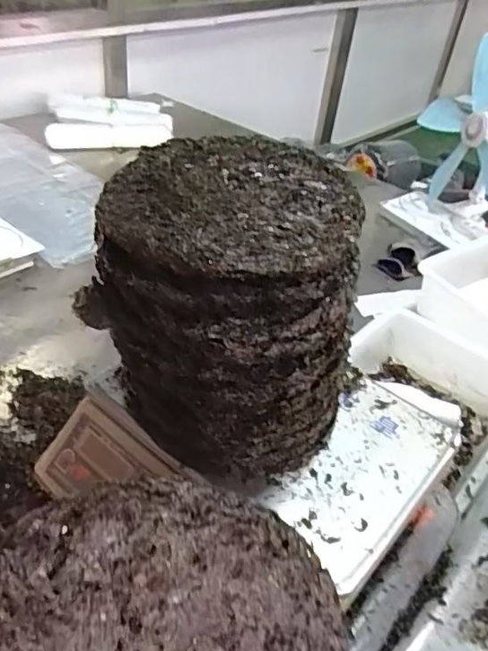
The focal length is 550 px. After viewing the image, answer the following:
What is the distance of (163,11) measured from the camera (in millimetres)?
2380

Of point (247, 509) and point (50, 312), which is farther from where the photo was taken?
point (50, 312)

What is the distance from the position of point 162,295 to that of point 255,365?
0.089 meters

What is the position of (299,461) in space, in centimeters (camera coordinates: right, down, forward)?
(5.2, 12.9, 51.0)

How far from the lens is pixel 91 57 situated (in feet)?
6.402

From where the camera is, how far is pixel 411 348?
1.036m

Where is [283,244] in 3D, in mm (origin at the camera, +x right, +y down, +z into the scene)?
(28, -59, 406)

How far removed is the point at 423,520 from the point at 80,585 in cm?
46.3

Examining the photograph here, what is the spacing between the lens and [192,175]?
0.472 metres

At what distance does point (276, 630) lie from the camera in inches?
11.27

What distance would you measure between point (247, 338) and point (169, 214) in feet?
0.374

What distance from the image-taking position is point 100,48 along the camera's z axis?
1947 mm

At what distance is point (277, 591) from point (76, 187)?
136.5cm

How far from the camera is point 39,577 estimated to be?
0.249 metres

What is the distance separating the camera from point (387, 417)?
1.880 feet

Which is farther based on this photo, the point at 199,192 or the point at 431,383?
the point at 431,383

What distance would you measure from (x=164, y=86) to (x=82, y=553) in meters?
2.335

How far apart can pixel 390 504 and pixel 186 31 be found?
2.555 m

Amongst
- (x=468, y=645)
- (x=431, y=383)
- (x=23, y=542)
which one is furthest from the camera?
(x=431, y=383)

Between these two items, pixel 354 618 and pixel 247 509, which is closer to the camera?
pixel 247 509

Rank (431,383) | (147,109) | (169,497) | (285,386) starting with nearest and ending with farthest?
1. (169,497)
2. (285,386)
3. (431,383)
4. (147,109)

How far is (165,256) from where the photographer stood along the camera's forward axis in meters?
0.380

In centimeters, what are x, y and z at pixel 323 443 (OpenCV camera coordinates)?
(7.8, 11.6, 53.4)
